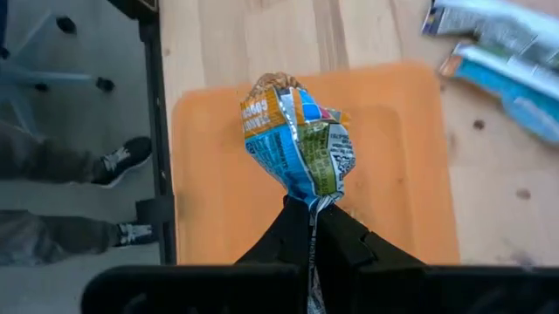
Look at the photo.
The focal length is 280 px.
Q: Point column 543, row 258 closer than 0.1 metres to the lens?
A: no
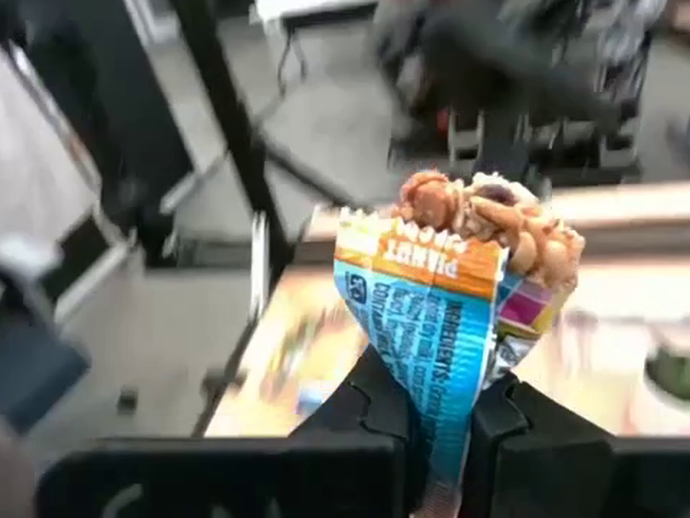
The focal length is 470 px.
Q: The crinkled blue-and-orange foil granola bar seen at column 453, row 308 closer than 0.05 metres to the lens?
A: no
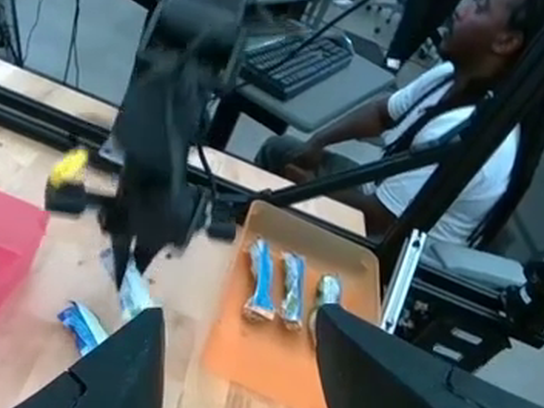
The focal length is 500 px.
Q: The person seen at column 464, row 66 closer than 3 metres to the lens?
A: yes
